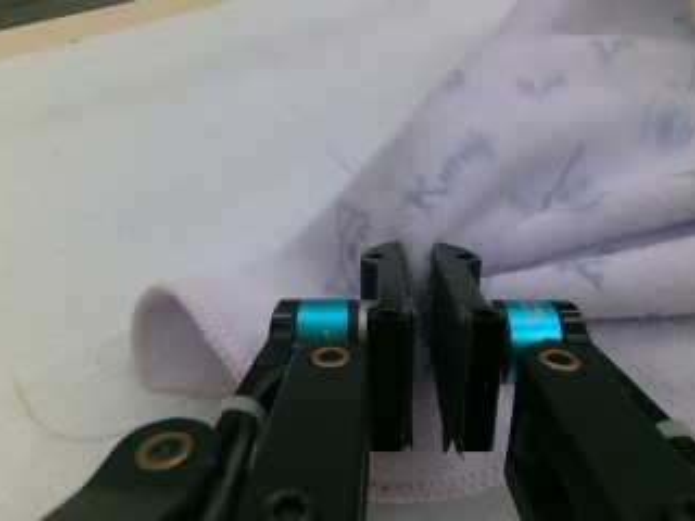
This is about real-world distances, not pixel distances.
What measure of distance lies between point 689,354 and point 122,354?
166mm

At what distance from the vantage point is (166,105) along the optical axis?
0.243m

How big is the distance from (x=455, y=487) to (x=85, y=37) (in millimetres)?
303

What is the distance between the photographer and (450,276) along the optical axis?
9.3cm

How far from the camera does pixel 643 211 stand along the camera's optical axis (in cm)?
11.8

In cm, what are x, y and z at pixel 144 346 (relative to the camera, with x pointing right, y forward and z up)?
(-6.3, 15.0, -2.7)

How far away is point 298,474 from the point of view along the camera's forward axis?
52 millimetres

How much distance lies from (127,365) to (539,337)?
0.437 feet

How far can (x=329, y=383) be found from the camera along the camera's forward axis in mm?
66

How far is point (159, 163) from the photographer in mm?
217

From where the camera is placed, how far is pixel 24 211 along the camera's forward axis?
7.73 inches

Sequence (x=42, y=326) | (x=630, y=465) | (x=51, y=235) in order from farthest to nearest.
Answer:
(x=51, y=235) → (x=42, y=326) → (x=630, y=465)

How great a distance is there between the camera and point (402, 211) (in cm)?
12.0

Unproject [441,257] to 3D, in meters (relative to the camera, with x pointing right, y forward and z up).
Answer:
(0.021, 0.102, 0.001)

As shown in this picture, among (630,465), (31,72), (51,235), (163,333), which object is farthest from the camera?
(31,72)

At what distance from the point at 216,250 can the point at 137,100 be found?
0.362ft

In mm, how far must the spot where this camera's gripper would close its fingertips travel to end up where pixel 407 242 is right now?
12

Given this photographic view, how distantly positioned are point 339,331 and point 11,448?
0.394 feet

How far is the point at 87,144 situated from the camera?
22.2 cm

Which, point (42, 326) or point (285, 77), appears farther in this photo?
point (285, 77)

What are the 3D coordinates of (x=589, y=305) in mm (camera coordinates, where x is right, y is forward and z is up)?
(58, 109, -11)

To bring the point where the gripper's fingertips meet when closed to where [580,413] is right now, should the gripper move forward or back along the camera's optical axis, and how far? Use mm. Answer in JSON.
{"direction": "back", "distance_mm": 54}

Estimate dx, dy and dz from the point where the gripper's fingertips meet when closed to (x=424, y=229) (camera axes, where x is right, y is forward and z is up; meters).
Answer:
(0.004, 0.004, 0.015)

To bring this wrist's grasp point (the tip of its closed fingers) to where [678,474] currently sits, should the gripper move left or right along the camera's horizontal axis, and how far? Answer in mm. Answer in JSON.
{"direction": "right", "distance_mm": 21}

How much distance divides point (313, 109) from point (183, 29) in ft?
0.360

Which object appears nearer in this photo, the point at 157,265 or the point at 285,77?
the point at 157,265

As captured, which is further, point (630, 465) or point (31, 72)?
point (31, 72)
